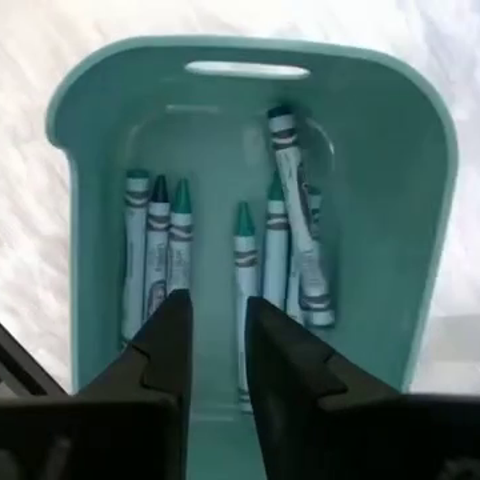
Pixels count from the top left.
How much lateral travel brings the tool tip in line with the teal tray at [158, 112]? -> left: 2.0 centimeters
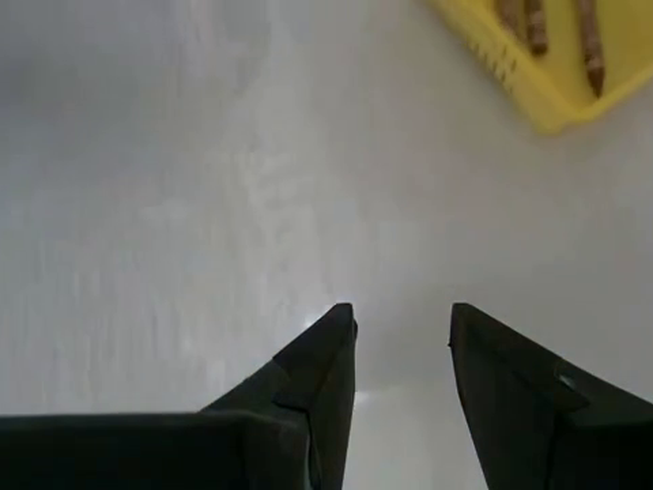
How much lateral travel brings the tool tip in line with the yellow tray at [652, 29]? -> right: 13.3 centimeters
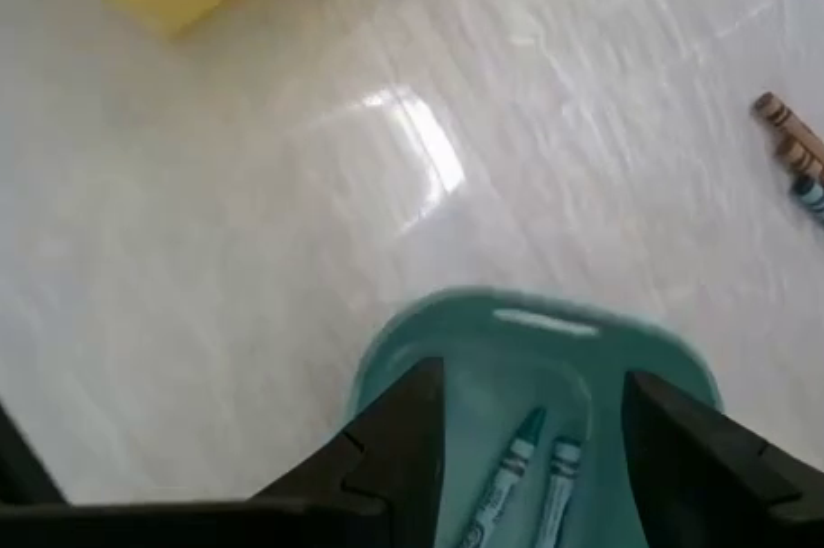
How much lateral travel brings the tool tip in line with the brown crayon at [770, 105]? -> right: 11.2 centimeters
